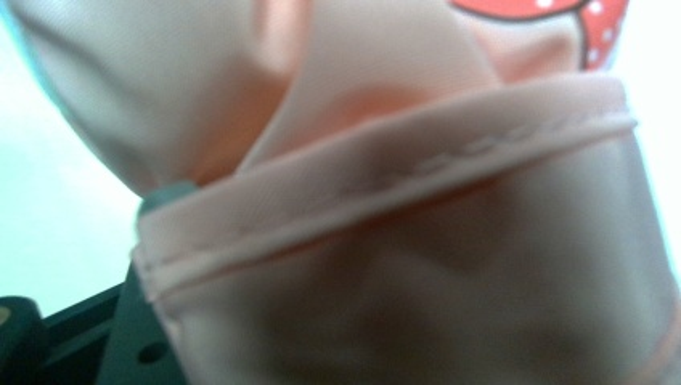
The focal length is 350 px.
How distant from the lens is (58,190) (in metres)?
0.263

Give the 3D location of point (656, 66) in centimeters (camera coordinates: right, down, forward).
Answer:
(26.3, -10.6, 28.9)

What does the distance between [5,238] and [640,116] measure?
1.613 ft

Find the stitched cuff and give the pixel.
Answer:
(386, 185)

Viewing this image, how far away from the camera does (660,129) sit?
272 mm

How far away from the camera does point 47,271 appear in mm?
244

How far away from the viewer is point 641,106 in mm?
279

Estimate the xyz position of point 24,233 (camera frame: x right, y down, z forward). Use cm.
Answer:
(-23.1, 3.0, 25.2)

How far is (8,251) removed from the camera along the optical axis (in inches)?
9.77

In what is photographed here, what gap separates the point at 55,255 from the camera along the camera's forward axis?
0.248 m

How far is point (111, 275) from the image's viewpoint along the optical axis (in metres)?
0.243

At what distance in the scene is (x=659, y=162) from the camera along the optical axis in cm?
26.4
